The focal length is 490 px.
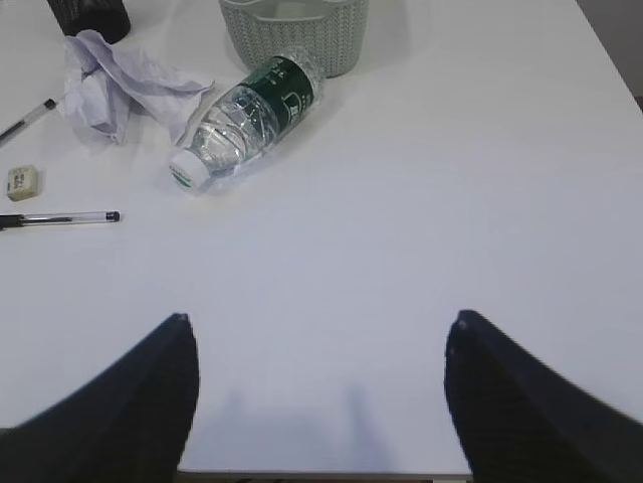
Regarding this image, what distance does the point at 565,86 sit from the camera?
50.4 cm

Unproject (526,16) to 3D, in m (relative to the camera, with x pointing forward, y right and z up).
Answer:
(0.584, 0.239, 0.242)

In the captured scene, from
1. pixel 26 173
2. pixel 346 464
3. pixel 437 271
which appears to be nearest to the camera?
pixel 346 464

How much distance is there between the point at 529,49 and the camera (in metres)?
0.55

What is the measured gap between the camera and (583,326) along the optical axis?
0.34m

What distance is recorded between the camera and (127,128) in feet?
1.66

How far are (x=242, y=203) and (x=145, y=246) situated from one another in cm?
8.8

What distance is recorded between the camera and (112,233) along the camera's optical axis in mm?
421

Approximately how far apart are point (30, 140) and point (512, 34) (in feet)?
1.74

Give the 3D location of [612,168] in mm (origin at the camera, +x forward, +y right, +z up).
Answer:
(432, 251, 48)

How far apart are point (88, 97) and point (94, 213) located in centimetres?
11.2

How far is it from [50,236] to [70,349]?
0.11m

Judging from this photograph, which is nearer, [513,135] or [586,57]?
[513,135]

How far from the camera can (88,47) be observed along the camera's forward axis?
45.7cm

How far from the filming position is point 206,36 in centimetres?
60.0

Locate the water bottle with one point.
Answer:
(246, 120)

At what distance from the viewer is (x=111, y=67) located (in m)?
0.47
